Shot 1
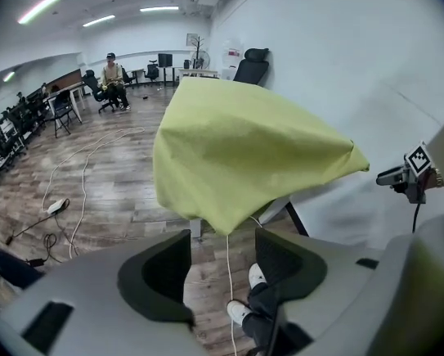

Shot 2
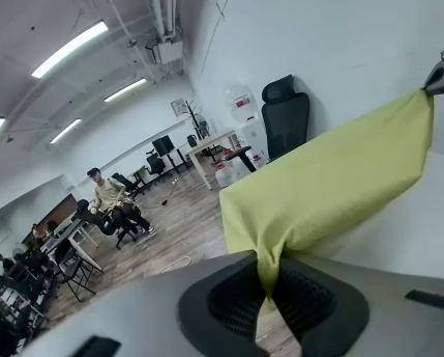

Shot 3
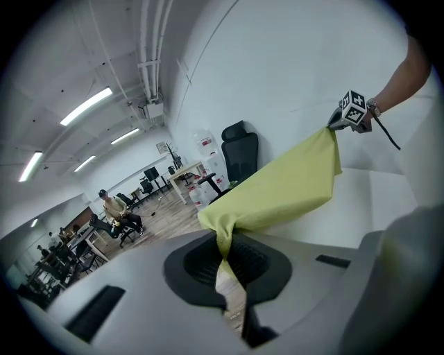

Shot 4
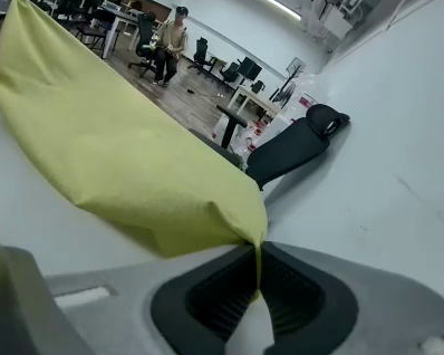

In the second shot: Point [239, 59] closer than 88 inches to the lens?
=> yes
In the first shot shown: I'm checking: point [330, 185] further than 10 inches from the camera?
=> yes
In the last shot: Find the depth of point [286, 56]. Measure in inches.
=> 168.4 inches
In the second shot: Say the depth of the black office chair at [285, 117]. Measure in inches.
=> 41.5 inches
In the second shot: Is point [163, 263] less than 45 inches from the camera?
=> no
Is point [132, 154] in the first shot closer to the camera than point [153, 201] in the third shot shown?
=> yes
